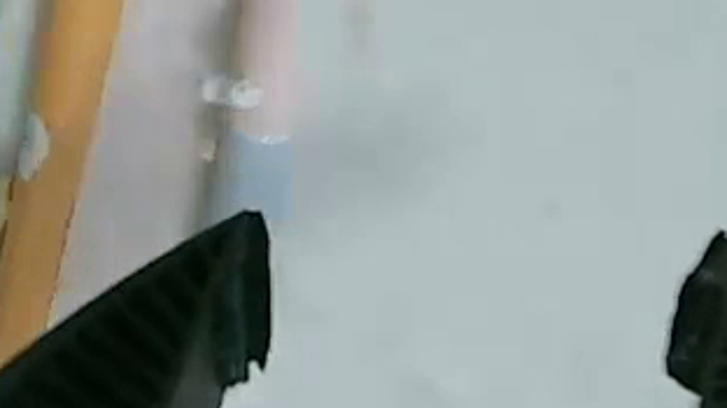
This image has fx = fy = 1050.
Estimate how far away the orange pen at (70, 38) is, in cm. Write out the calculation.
Real span ≈ 1.4 cm
Edges: (36, 31), (118, 48)
Span in the image = √((118 - 36)² + (48 - 31)²) = 84 px
Depth = focal length · real span / span in the image = 1050 · 1.4 / 84 = 17.5 cm
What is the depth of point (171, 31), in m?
0.172
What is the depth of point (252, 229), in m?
0.135
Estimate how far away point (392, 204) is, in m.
0.186
